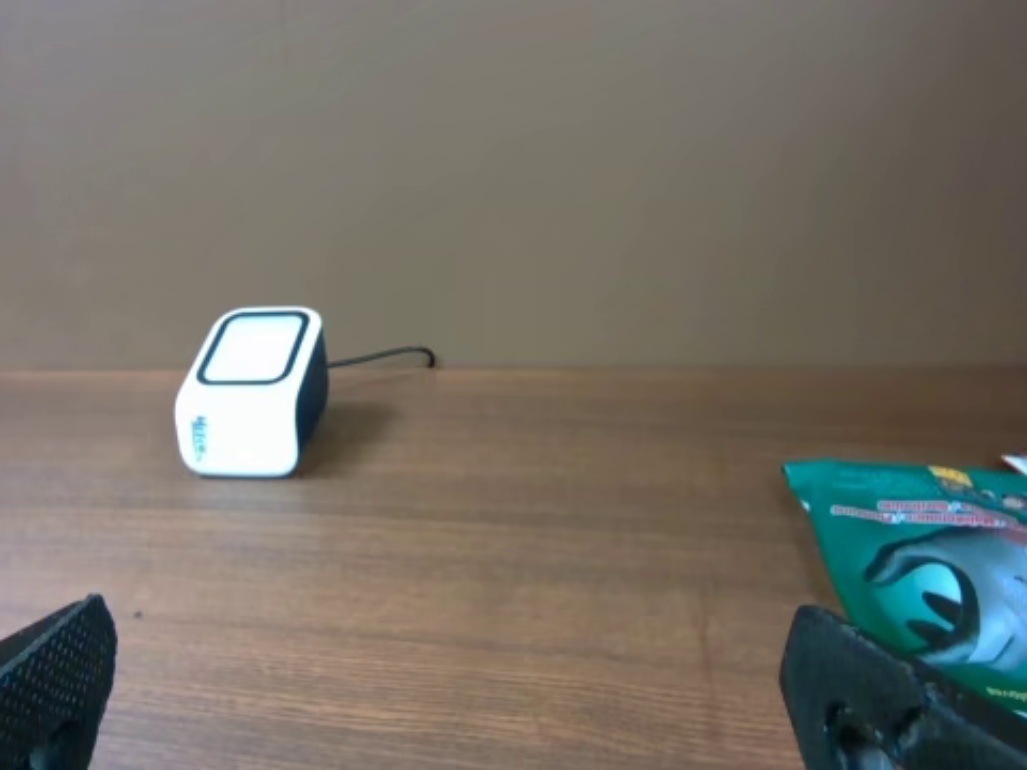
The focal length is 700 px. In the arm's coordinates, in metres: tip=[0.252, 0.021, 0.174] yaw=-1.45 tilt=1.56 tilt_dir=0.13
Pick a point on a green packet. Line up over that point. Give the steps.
Green packet: at (966, 578)
Where the gripper would land: below the picture
Gap right in the picture ≈ 0.236 m
Gap up in the picture ≈ 0.192 m
Picture right, in the arm's axes = (cos(yaw), sin(yaw)) = (cos(-1.45), sin(-1.45)) = (0.121, -0.993)
Picture up, in the arm's axes = (-sin(yaw), cos(yaw)) = (0.993, 0.121)
Move = gap right × picture right + gap up × picture up = 0.236 × (0.121, -0.993) + 0.192 × (0.993, 0.121) = (0.219, -0.211) m
Goal = tip + move = (0.252, 0.021) + (0.219, -0.211) = (0.471, -0.190) m
Distance to move = √(0.219² + (-0.211)²) = 0.304 m
Lined up to begin with (within 0.02 m)? 0.304 ≥ 0.02, so no
